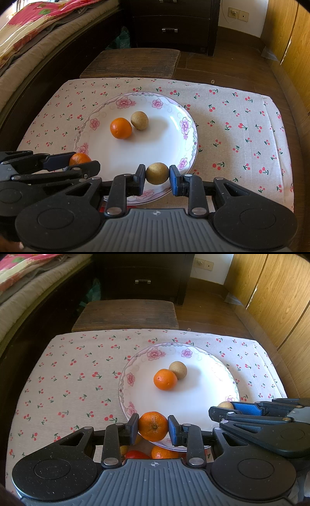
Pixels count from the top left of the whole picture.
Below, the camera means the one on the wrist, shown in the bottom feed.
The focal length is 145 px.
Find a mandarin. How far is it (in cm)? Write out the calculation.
Location: (153, 426)
Opposite edges: (153, 411), (153, 441)
Size in the image = 441 - 411 = 30 px
True size ~ 3.0 cm
Distance = focal length * true size / size in the image = 145 * 3.0 / 30 = 14.5 cm
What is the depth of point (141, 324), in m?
0.326
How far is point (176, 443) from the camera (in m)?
0.103
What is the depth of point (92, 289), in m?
0.609
